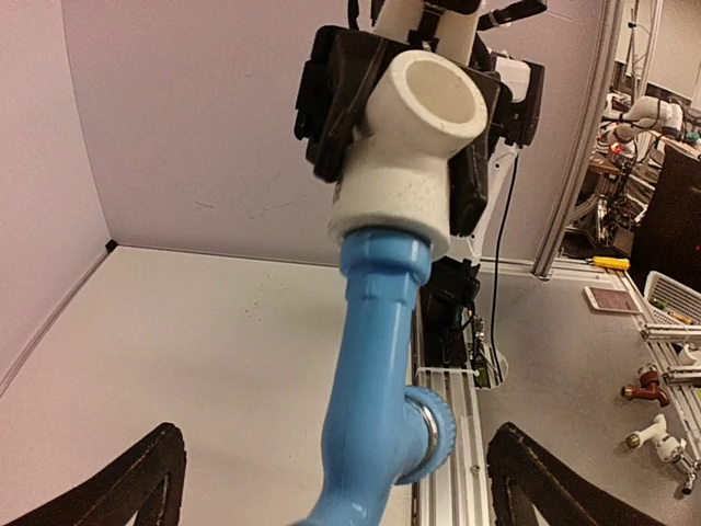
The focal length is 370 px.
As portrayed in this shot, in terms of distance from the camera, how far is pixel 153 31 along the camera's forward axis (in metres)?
0.560

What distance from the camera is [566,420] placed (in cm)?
47.1

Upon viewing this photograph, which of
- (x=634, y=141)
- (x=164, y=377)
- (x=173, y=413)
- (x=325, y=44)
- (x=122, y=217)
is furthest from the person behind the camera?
(x=634, y=141)

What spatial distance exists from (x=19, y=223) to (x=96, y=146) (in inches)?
10.38

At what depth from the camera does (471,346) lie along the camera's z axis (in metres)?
0.593

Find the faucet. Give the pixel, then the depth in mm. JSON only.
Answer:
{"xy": [378, 373], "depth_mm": 86}

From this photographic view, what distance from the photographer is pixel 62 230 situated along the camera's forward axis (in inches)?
26.72

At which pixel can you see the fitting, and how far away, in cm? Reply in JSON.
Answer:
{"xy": [411, 153], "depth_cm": 10.1}

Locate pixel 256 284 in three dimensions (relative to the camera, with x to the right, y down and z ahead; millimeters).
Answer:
(-168, 56, 730)

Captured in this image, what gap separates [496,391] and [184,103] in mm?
758

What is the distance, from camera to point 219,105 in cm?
64.0

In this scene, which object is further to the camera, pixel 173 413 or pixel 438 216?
pixel 173 413

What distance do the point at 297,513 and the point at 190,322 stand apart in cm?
39.0

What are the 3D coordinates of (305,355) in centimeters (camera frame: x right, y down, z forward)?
(-5.9, 16.2, 59.3)

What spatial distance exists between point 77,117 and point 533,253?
1083 mm

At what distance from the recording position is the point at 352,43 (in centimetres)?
13.3

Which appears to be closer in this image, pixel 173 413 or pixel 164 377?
pixel 173 413

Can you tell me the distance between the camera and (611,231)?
211.9cm

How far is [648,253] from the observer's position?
1129mm
